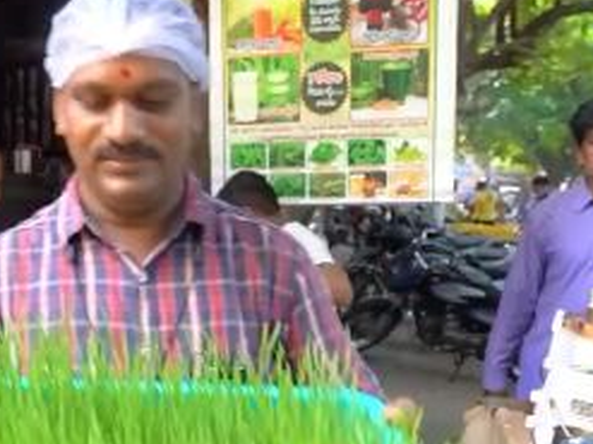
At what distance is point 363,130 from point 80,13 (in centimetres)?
163

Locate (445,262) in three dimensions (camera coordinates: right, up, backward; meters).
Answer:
(1.20, -0.36, -7.17)

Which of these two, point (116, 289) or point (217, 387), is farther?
point (116, 289)

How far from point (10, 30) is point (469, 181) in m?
19.3

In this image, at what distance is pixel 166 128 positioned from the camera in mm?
1218

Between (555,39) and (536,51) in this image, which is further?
(555,39)

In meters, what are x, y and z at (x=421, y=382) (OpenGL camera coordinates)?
(0.95, -1.27, -6.62)

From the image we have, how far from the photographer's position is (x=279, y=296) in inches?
54.7

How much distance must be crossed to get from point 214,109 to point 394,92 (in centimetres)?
57

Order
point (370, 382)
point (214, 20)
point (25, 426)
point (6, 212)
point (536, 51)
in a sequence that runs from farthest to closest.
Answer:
point (536, 51)
point (6, 212)
point (214, 20)
point (370, 382)
point (25, 426)

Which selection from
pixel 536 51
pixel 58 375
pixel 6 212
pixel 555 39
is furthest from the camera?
pixel 555 39

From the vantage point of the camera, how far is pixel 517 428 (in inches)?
93.9

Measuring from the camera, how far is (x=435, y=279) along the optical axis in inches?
276

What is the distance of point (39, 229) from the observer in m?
1.37

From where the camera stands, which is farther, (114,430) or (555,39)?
(555,39)

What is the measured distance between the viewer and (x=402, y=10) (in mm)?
2693

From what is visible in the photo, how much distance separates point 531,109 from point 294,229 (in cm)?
2732

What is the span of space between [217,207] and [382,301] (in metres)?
5.91

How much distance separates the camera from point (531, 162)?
120ft

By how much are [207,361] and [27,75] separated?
14.3ft

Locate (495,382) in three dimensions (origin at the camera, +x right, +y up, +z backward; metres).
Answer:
(0.73, -0.62, -3.25)

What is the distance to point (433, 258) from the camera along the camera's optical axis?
7374 mm

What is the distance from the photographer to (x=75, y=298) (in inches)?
51.6
